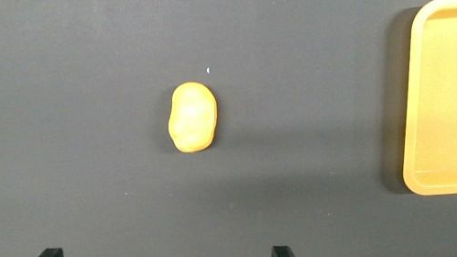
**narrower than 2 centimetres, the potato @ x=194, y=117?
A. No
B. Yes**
A.

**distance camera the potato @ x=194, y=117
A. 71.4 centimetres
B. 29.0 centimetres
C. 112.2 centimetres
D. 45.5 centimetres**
D.

